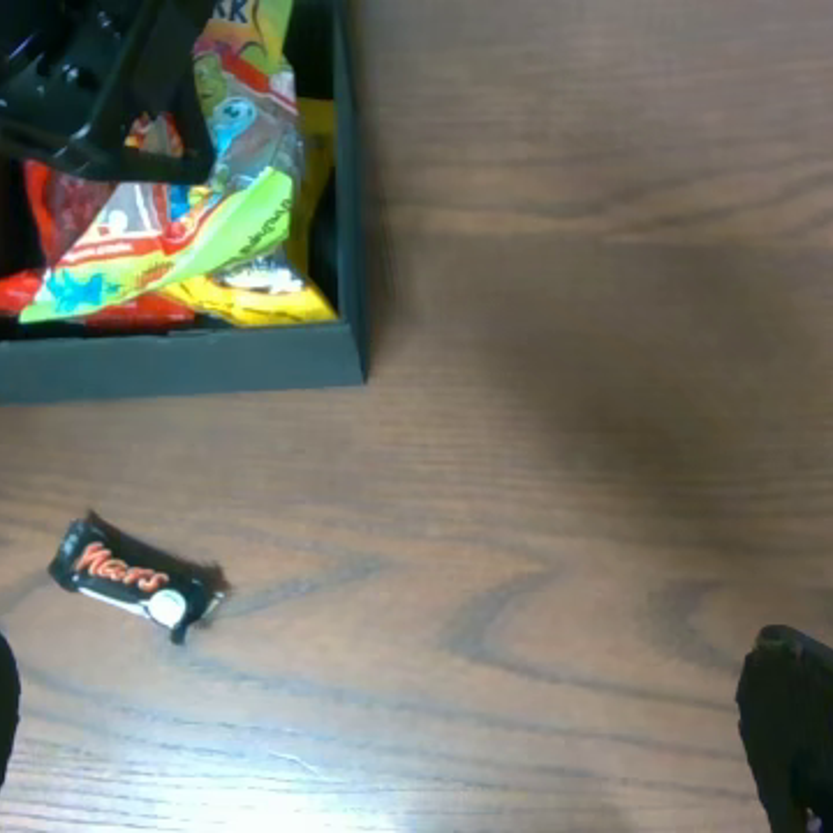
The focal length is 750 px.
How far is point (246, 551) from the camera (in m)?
0.37
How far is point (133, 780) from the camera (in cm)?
34.5
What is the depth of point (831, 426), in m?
0.37
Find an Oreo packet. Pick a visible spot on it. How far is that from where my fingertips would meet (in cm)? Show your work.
Where the fingertips would meet: pixel (371, 689), depth ≈ 9.5 cm
Oreo packet: pixel (109, 568), depth ≈ 35.5 cm
Ahead = object depth − fingertip depth = 35.5 − 9.5 = 26.0 cm
Right of the fingertips ≈ -12.4 cm
Down from the fingertips ≈ 3.8 cm
Distance = √(ahead² + right² + down²) = √(26.0² + (-12.4)² + 3.8²) = 29.1 cm
